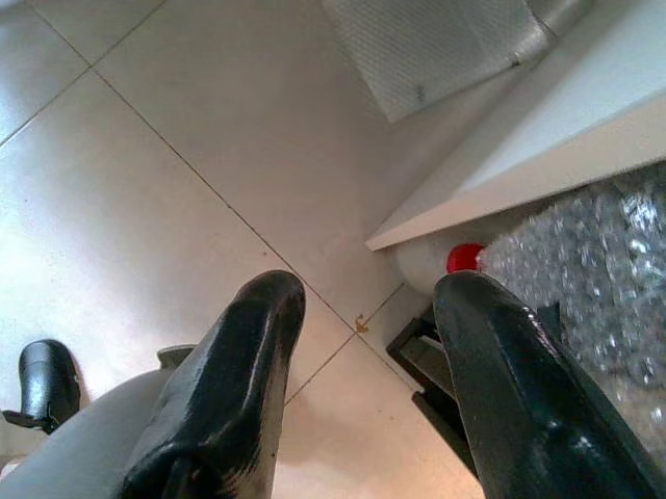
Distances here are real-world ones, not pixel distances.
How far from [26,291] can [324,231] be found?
0.465 meters

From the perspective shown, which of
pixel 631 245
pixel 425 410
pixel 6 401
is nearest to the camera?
pixel 631 245

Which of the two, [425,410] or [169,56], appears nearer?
[425,410]

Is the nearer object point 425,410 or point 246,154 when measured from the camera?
point 425,410

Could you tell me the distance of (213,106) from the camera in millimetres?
665

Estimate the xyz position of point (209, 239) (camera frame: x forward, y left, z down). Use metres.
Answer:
(0.659, 0.196, -0.009)

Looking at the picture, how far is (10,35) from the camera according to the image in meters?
0.645

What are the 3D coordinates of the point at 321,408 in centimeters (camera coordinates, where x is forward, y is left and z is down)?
(67.8, 2.0, 26.5)

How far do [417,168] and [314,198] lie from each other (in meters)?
0.177

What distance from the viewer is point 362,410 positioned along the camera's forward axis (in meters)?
0.684

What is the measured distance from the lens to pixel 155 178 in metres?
0.654

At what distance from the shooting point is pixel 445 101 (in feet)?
2.257

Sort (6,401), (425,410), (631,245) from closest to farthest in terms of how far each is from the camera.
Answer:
1. (631,245)
2. (425,410)
3. (6,401)

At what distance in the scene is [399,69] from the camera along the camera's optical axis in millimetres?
682

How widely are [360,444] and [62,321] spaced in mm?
507

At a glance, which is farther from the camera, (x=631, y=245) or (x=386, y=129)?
(x=386, y=129)

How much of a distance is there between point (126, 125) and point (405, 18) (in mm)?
483

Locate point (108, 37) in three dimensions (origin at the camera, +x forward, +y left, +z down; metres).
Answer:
(0.655, 0.356, -0.330)

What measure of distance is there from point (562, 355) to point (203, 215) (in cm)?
64.4

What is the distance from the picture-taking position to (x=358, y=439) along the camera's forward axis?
2.241 feet

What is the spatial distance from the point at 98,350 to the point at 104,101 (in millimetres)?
389

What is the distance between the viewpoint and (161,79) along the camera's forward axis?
66.0cm

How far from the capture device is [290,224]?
2.210 feet
